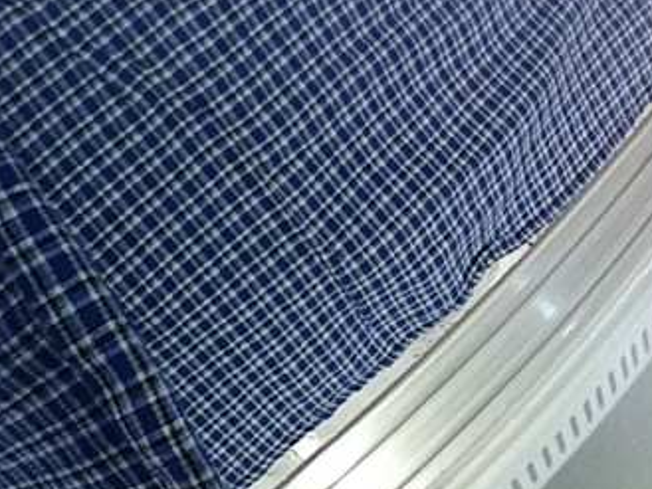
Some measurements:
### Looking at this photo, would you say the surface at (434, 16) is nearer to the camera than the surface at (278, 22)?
Nope

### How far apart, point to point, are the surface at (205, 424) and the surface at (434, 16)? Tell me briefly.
Looks like 15.0 cm.

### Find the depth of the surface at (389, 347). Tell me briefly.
23.2 cm.

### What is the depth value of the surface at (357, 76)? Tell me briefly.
The depth is 19.9 cm.

